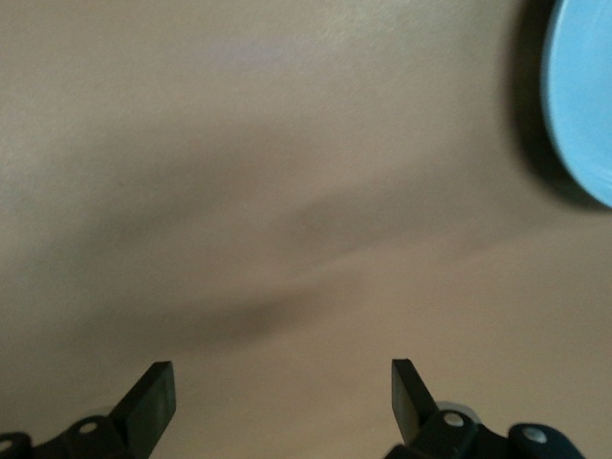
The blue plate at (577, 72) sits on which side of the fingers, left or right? Right.
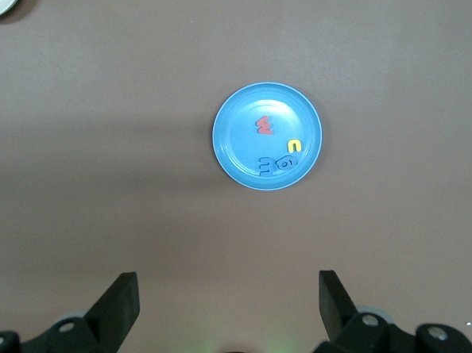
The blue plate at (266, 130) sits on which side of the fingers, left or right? Right.
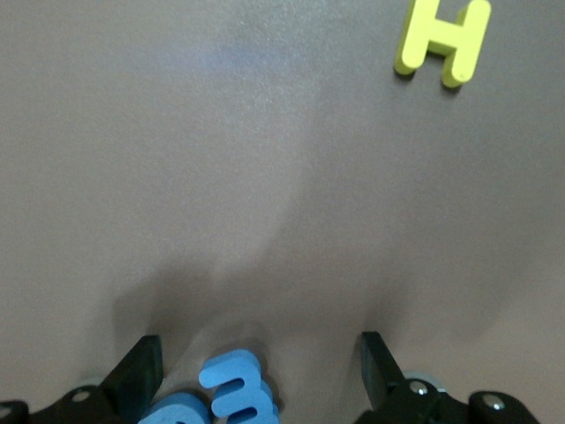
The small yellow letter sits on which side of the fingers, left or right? Right.
